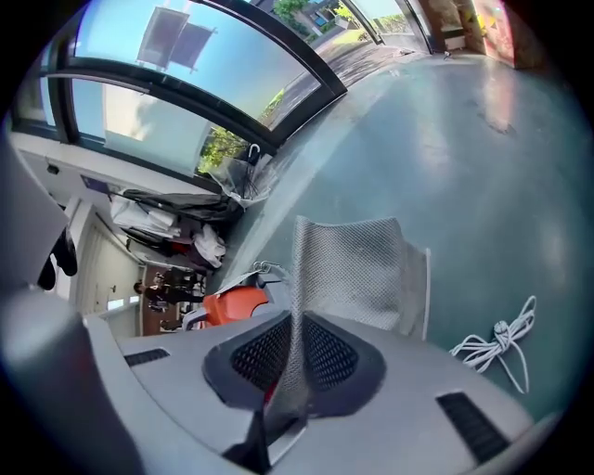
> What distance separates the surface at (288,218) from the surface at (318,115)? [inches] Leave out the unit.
33.5
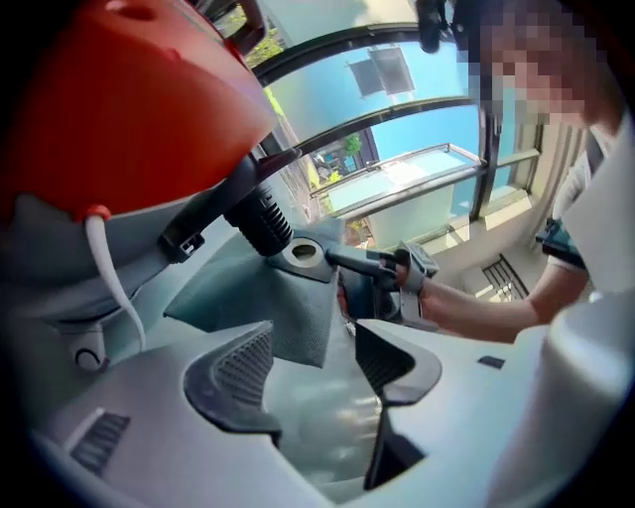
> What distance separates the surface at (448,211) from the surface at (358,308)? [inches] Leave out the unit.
97.4
